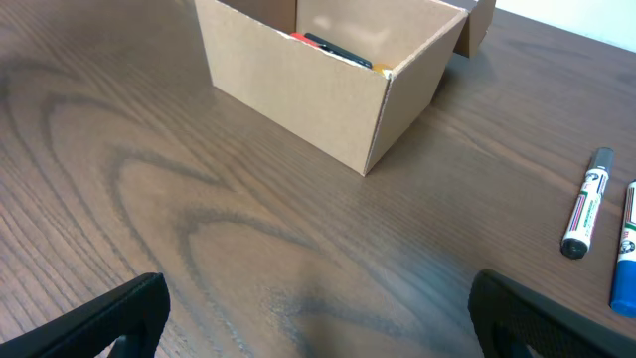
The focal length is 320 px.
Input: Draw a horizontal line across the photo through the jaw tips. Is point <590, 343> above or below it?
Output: below
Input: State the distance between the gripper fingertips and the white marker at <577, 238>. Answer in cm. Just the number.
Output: 24.0
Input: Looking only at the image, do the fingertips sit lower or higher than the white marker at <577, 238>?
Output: lower
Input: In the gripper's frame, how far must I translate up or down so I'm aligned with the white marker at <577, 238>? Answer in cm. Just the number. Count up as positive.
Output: -6.7
